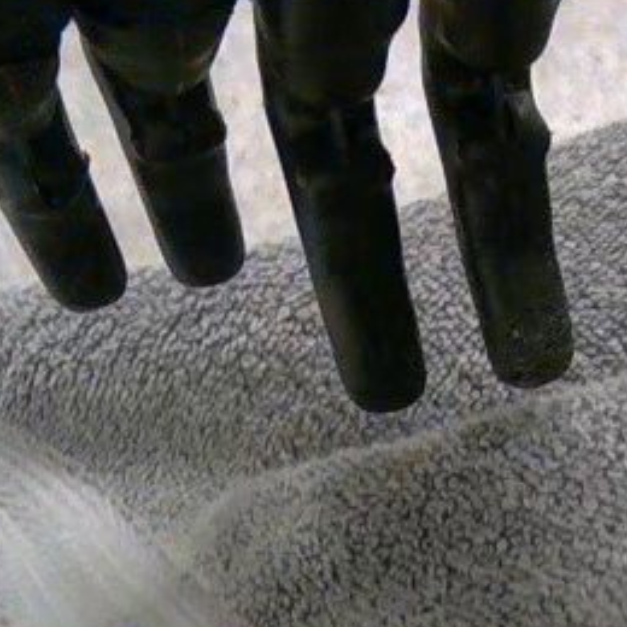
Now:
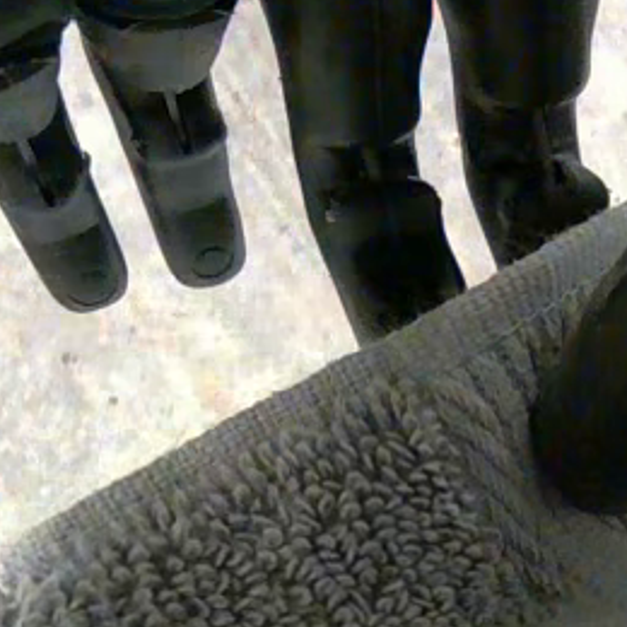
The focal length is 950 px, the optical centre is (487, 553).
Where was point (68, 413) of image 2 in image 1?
out of view
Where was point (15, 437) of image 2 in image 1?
out of view
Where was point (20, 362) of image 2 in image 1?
out of view
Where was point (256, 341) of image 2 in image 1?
out of view
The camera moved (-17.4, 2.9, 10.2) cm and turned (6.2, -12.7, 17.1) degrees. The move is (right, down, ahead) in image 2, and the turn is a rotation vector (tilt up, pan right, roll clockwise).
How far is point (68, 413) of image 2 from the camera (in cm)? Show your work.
In image 1: out of view, so can't triangulate
Depth by eye ≈ 48.0 cm
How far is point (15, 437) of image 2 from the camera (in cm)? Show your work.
In image 1: out of view, so can't triangulate
Depth by eye ≈ 46.8 cm
